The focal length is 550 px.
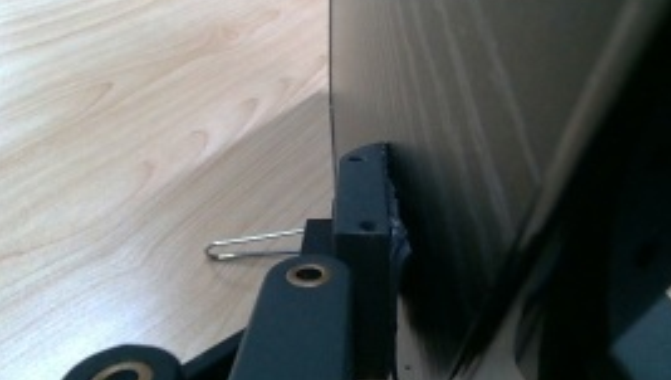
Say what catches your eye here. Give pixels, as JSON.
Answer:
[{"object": "thin metal wire", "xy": [252, 247]}]

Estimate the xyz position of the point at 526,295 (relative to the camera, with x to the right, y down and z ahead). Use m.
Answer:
(0.019, 0.011, 0.054)

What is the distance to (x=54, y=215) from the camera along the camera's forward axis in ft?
0.933

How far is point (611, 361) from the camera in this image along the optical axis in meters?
0.059

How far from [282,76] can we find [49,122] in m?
0.157

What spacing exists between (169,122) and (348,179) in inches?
10.53

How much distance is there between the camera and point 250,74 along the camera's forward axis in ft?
1.294

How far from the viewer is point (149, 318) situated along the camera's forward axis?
26.8 centimetres

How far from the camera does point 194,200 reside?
1.036 ft

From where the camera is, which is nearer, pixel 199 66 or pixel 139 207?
pixel 139 207

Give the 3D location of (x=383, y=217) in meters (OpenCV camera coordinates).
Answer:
(0.008, 0.004, 0.088)

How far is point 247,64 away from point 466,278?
358 millimetres

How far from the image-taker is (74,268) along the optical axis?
27.1 centimetres

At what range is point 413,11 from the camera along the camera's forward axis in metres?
0.091

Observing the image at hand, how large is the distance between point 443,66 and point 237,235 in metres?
0.250

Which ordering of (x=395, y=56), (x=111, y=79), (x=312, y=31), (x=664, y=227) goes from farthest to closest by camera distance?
(x=312, y=31) > (x=111, y=79) > (x=395, y=56) > (x=664, y=227)

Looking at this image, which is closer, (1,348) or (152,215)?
(1,348)

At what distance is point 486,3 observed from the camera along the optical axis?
5.9 centimetres
